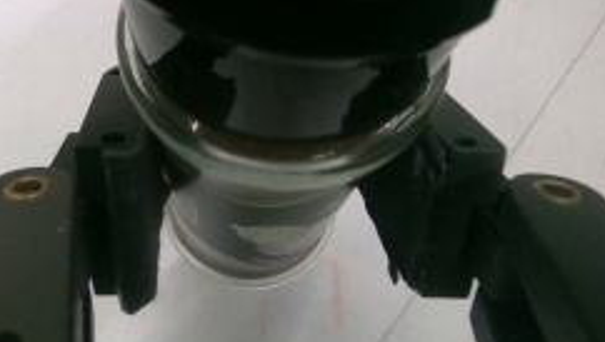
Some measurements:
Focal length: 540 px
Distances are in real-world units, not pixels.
The segment joining pixel (233, 290) and pixel (536, 86) has a length of 5.1 inches.
Out of pixel (436, 308) and pixel (571, 98), closest to the camera is pixel (436, 308).
From pixel (383, 293) to pixel (538, 43) it is 4.4 inches.
Checking pixel (536, 86) against pixel (233, 290), the one with less depth is pixel (233, 290).
